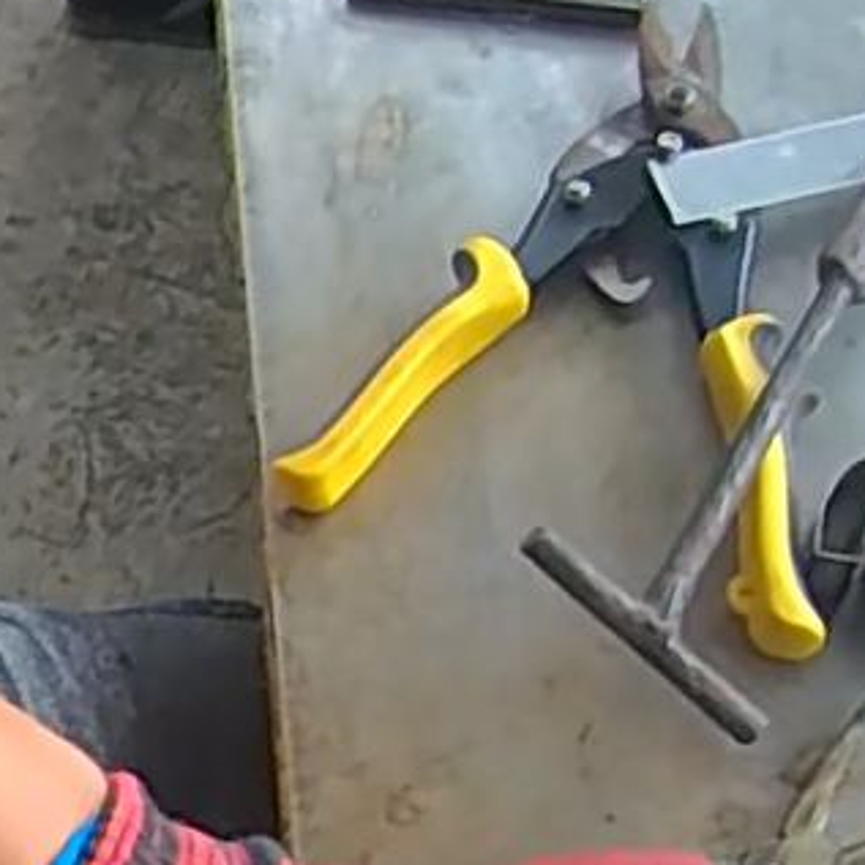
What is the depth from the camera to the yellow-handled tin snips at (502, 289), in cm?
52.1
